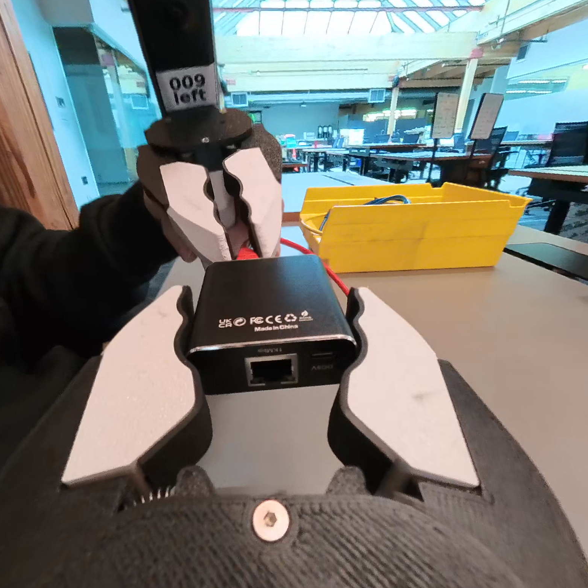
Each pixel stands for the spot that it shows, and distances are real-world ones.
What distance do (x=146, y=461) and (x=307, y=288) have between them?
0.251 feet

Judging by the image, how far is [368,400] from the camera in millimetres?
76

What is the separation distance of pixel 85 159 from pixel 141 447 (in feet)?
19.32

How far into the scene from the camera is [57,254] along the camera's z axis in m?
0.29

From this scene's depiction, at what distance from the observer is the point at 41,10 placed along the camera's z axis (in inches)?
153.59

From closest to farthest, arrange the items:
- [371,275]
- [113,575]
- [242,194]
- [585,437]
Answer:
[113,575] → [242,194] → [585,437] → [371,275]

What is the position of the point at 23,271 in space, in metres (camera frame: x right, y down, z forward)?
(-0.277, -0.023, 0.290)

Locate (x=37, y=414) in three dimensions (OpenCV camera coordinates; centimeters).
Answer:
(-19.5, 9.1, 21.2)

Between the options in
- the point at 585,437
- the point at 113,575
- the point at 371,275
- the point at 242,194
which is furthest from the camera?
the point at 371,275

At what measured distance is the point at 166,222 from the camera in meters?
0.20

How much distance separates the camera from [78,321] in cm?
31.0

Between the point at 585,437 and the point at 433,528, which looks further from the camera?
the point at 585,437

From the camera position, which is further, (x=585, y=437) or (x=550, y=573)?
(x=585, y=437)

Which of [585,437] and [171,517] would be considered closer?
[171,517]

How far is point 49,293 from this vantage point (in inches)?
11.59

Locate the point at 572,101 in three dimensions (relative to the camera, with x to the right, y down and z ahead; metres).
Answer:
(4.301, -2.982, 5.261)

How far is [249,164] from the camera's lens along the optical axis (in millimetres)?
191

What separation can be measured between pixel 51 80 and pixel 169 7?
18.137ft

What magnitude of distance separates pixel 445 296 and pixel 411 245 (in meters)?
0.10

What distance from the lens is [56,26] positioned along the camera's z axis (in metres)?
4.03

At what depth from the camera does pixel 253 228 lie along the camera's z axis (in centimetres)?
15.9

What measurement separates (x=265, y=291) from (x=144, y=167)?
0.447 feet

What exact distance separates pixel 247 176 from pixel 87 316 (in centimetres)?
25.1
